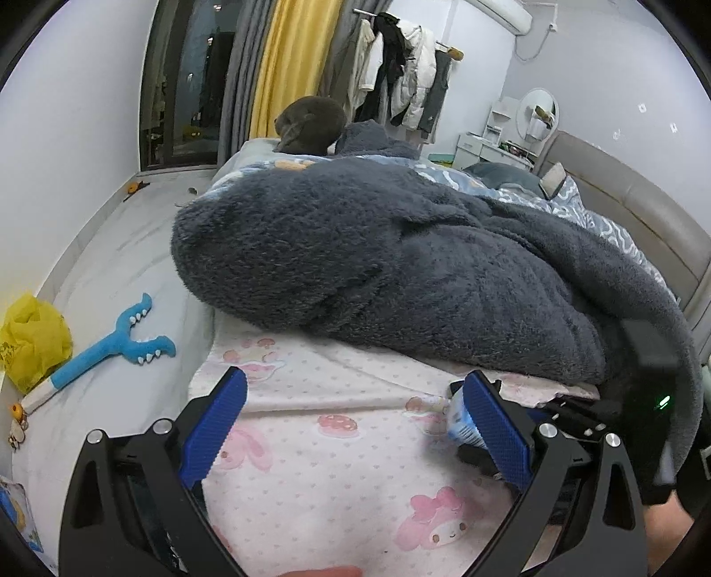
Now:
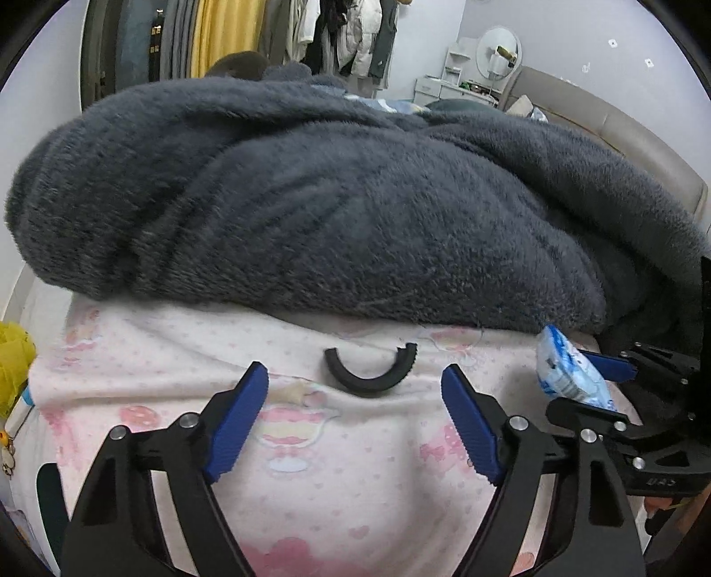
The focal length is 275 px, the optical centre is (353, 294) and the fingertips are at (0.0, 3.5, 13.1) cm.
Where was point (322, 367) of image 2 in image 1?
[448, 392]
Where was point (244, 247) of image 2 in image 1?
[417, 316]
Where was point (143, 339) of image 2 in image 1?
[340, 368]
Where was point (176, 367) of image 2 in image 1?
[374, 388]
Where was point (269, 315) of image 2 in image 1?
[413, 358]
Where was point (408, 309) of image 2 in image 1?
[494, 361]
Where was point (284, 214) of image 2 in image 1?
[441, 299]
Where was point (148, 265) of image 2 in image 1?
[345, 316]
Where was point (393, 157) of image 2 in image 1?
[490, 261]
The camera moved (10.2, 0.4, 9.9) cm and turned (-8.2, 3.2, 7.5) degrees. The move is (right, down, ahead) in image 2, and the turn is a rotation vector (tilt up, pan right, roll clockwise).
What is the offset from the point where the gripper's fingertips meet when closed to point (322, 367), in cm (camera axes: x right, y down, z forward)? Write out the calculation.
Same point in image 1: (448, 392)
Lens distortion: too large to triangulate
Depth by eye ~ 14.7 cm
Right of the camera = (x - centre x) * depth / focal length = (322 - 353) * 14.7 / 275 = -1.7 cm
Down from the camera = (y - centre y) * depth / focal length = (367 - 294) * 14.7 / 275 = 3.9 cm
From the fingertips = (right, down, depth) - fingertips = (-1.7, 3.9, 14.7) - (0.0, 3.5, 13.1) = (-1.7, 0.4, 1.6) cm
Would the fingertips close on that exact spot? maybe
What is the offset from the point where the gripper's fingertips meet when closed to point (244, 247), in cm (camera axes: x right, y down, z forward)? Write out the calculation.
Same point in image 1: (417, 316)
Lens distortion: small
With the camera's turn undone = (417, 316) rotated by (8.2, -3.2, -7.5) degrees = (401, 269)
Disparity in x = 401 - 244 = 157 px
Pixels from centre = 401 - 353 = 48 px
Depth = (focal length * move right - pixels from centre * move ahead) / disparity = (275 * 10.2 - 48 * 9.9) / 157 = (2805 - 475.2) / 157 = 2329.8 / 157 = 14.8 cm
Right of the camera ~ -6.3 cm
Down from the camera ~ -2.7 cm
From the fingertips = (right, down, depth) - fingertips = (-6.3, -2.7, 14.8) - (0.0, 3.5, 13.1) = (-6.3, -6.2, 1.7) cm
Would the fingertips close on that exact spot? no
